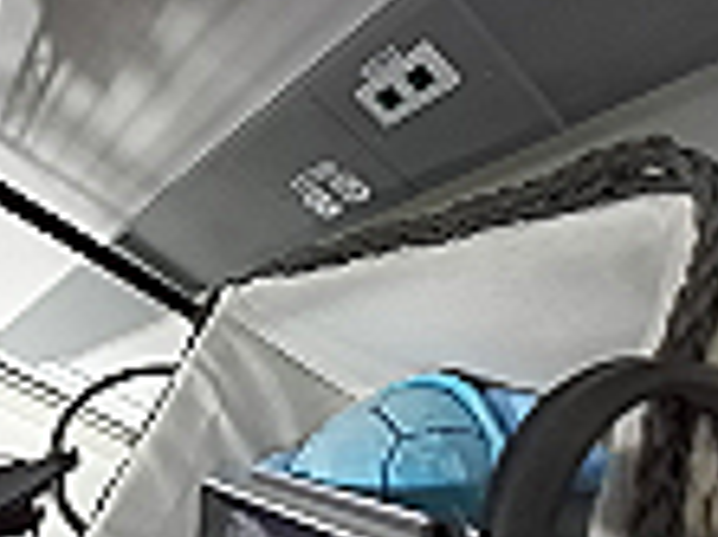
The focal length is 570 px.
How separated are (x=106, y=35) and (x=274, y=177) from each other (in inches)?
7.44

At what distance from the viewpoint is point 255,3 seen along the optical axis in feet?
1.280

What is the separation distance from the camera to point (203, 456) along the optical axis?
412mm

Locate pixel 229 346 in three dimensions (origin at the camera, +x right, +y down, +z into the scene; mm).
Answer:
(-96, 58, 427)

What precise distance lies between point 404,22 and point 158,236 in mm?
458

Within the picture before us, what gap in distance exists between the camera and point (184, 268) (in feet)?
2.344

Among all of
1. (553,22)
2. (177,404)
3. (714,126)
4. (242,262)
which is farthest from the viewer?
(242,262)

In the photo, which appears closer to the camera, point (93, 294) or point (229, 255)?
point (229, 255)

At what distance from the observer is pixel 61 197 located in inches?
29.58

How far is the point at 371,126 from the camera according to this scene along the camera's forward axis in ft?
1.228

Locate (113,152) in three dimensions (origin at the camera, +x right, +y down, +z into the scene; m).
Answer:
(-0.266, -0.127, 0.623)

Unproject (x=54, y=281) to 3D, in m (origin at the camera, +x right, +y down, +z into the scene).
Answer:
(-0.509, 0.022, 0.964)

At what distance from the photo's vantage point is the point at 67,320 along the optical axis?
1.096 m

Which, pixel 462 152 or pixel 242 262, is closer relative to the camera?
pixel 462 152

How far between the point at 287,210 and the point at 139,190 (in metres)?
0.260

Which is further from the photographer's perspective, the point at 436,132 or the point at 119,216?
the point at 119,216

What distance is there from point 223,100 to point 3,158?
0.402 metres

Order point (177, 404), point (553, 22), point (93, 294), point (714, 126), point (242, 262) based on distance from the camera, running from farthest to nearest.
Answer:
point (93, 294)
point (242, 262)
point (177, 404)
point (714, 126)
point (553, 22)

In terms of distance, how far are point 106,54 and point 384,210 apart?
286 mm

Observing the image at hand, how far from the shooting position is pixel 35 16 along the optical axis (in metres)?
0.497

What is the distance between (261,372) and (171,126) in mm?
266

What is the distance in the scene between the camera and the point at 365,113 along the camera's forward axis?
1.203 feet

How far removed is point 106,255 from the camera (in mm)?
701
